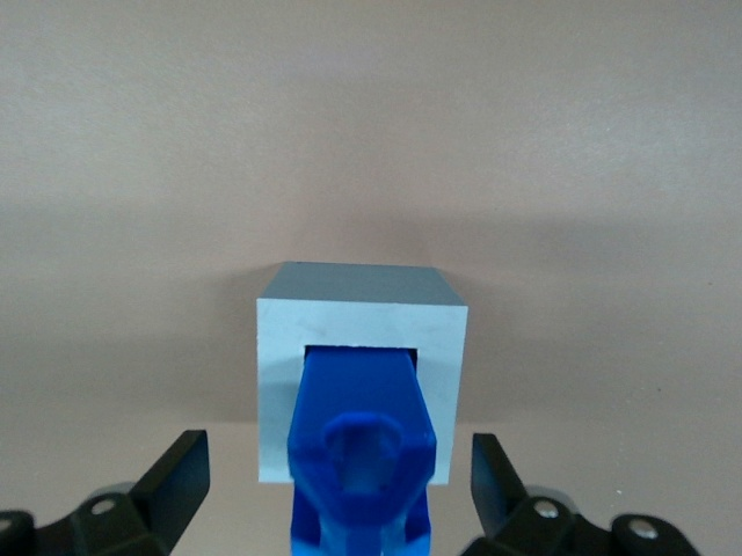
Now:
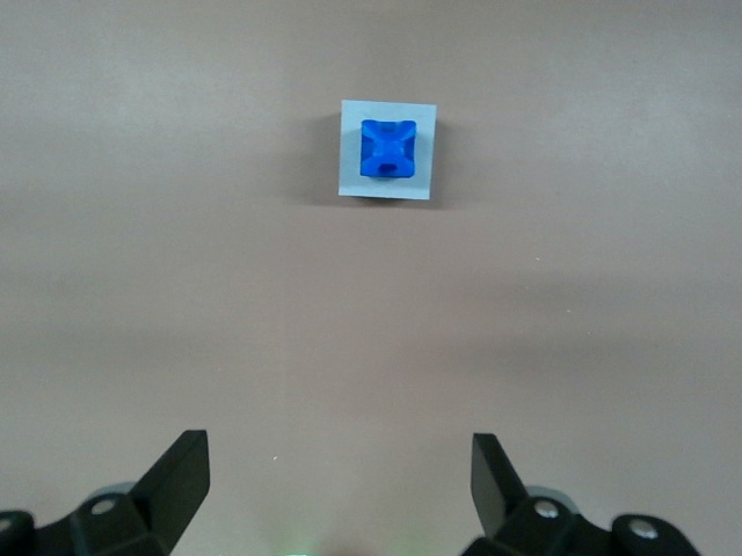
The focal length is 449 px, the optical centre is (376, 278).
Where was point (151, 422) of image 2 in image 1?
out of view
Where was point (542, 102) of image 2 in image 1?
[643, 243]
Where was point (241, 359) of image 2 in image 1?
out of view
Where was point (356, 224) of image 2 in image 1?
hidden
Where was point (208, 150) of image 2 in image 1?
[17, 332]
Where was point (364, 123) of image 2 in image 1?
[308, 351]
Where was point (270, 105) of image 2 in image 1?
[134, 253]
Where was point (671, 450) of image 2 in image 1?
out of view
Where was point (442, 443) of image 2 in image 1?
out of view
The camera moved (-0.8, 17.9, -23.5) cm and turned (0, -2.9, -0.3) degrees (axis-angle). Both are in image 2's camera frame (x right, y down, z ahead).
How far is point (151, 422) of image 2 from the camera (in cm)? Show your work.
Match in image 1: out of view, so can't triangulate
Estimated depth ≈ 58.8 cm
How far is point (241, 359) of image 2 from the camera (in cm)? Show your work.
Match in image 1: out of view, so can't triangulate
Estimated depth ≈ 56.9 cm
